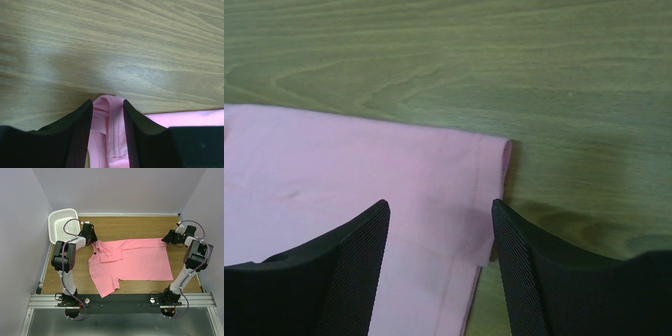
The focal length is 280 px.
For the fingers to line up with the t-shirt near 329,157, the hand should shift 101 millimetres to the left.
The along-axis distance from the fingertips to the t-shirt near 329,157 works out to 85 millimetres.
